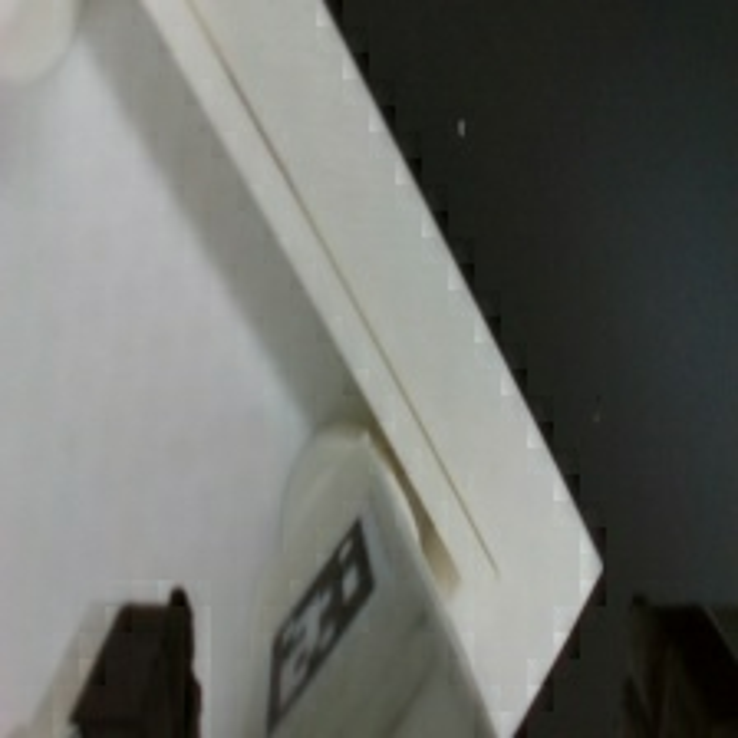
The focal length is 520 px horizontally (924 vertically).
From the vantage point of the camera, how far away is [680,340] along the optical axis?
0.162 metres

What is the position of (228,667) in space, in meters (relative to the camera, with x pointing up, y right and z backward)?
(-0.047, -0.040, -0.142)

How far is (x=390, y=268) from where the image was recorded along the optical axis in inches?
4.57

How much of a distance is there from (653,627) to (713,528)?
0.116 metres

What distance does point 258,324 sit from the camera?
137mm

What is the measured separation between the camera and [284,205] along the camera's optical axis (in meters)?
0.111

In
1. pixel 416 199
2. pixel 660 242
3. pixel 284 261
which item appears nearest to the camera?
pixel 416 199

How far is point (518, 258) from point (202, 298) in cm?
8.8

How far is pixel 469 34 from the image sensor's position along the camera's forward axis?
0.145 meters

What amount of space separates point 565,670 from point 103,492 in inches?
5.39

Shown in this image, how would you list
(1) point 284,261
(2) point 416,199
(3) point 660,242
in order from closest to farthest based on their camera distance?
(2) point 416,199
(1) point 284,261
(3) point 660,242

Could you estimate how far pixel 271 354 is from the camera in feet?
0.452

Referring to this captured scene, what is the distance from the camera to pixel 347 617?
0.252 ft

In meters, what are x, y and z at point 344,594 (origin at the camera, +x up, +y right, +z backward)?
(-0.020, -0.005, -0.081)

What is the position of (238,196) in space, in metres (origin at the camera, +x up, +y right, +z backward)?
(0.024, -0.035, -0.134)

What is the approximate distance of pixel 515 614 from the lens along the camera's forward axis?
127 millimetres

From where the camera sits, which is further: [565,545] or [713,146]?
[713,146]

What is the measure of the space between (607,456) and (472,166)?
0.066m

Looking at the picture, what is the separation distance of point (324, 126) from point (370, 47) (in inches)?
1.43

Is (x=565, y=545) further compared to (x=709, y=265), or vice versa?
(x=709, y=265)

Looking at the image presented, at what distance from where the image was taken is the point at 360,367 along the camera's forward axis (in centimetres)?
11.7

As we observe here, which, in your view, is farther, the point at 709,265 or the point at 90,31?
the point at 709,265

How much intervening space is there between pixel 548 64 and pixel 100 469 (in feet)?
0.447
